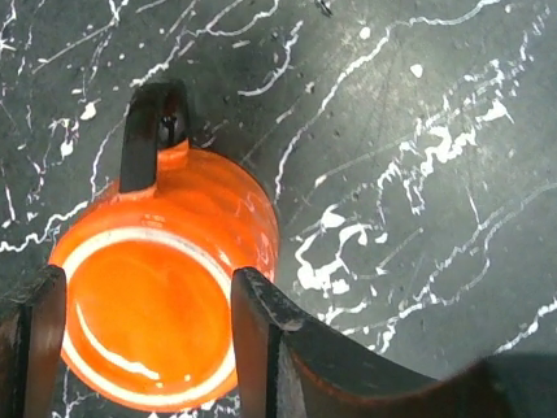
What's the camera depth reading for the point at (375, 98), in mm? 253
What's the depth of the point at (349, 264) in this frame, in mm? 275
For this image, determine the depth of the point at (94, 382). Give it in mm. 201
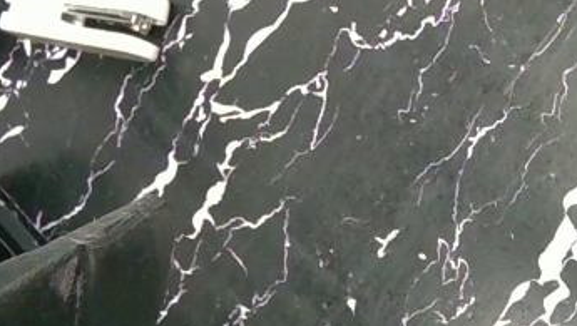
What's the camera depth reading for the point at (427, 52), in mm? 354
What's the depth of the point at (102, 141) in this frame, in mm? 443
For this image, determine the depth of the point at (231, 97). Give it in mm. 405
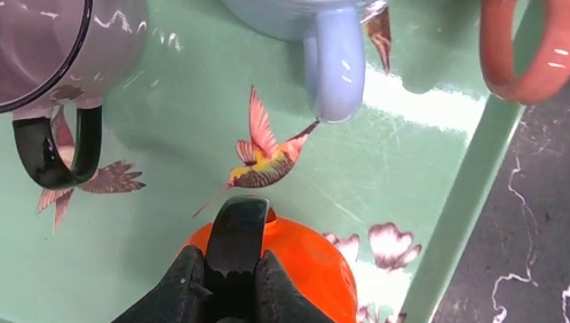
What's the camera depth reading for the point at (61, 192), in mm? 261
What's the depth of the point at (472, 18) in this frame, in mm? 253
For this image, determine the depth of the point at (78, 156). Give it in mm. 218
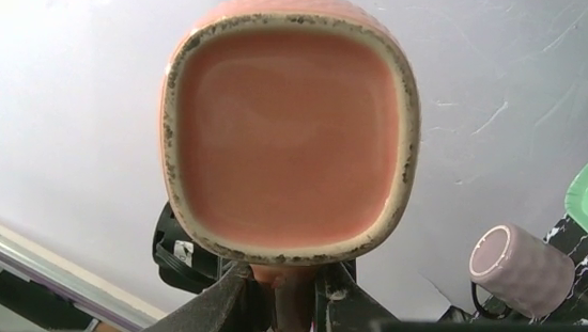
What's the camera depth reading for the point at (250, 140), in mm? 94
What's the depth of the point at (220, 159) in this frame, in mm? 95
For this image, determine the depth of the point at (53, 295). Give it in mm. 818
